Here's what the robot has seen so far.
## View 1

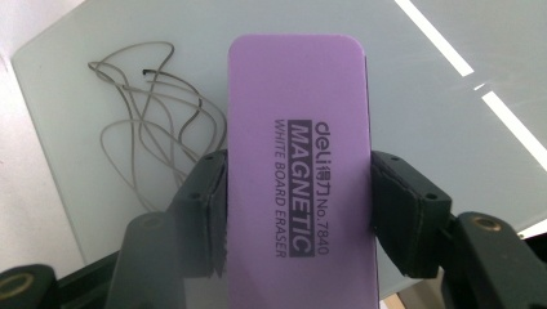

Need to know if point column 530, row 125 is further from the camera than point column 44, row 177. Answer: no
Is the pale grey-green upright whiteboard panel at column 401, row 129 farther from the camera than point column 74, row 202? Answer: no
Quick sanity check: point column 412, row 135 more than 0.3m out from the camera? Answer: no
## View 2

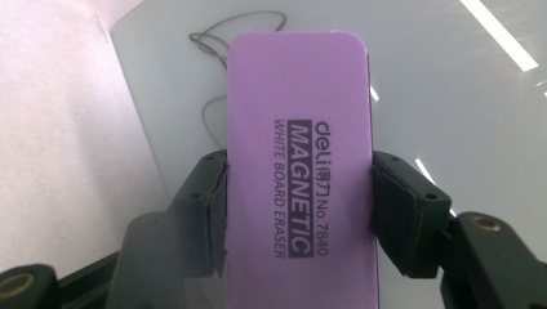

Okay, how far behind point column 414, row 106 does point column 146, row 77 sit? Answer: 0.040m
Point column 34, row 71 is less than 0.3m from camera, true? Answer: yes
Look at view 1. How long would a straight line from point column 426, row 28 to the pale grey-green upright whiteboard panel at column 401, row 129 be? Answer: 0.048m
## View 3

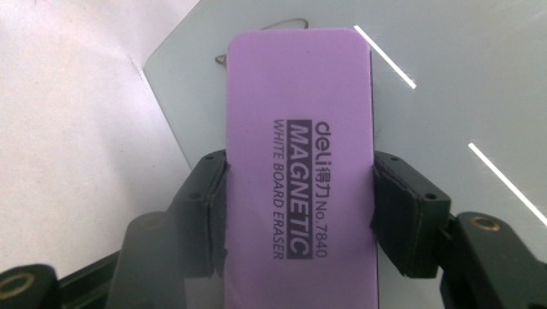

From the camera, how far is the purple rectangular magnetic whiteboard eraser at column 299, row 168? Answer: 0.079m
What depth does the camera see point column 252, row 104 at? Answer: 0.083m
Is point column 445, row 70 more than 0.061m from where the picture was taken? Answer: yes
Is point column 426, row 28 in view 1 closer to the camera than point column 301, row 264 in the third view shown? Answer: no
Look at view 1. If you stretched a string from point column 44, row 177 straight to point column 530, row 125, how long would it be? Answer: 0.233m
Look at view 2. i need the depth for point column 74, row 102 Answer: 0.134m
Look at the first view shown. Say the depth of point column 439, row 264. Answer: 0.067m
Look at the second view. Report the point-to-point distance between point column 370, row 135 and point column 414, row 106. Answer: 0.048m
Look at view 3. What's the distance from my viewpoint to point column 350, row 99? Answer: 0.081m
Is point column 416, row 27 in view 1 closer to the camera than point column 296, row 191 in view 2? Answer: no
